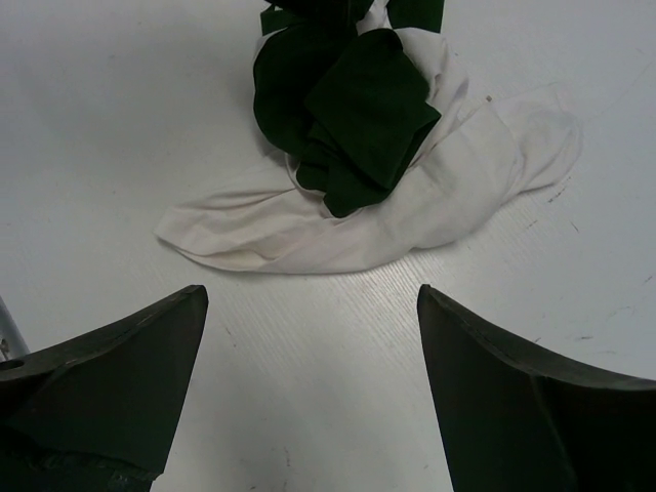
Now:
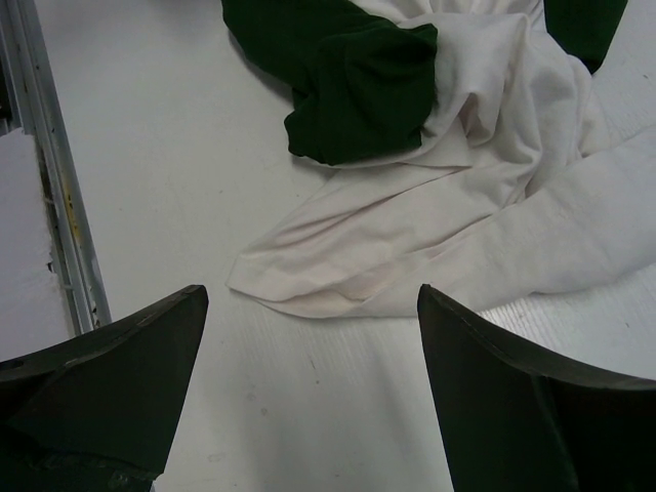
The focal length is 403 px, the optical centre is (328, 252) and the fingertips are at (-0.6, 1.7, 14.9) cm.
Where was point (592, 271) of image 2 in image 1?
[454, 228]
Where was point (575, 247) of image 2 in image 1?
[442, 210]
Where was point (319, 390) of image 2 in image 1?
[236, 353]
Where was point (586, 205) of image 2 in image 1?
[449, 178]
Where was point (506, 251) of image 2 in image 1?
[392, 218]
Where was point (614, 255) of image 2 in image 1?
[469, 214]
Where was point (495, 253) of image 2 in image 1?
[384, 220]
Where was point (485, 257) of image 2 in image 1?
[377, 223]
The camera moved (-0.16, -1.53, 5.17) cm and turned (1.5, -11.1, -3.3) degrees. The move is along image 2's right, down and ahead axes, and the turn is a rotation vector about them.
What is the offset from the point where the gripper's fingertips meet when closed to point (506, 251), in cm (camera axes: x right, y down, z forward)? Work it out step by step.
Match in image 1: (392, 218)
Lens distortion: small, but the shift is too small to rely on once the turn is undone
Depth by eye ≈ 27.7 cm
Right of the camera ≈ 12.4 cm
Down from the camera ≈ 0.0 cm
Offset = (right, down, depth) − fingertips = (12.4, 0.0, 27.7) − (-0.6, 1.7, 14.9) = (13.0, -1.7, 12.8) cm
If I closed now, would that point be between the fingertips? no
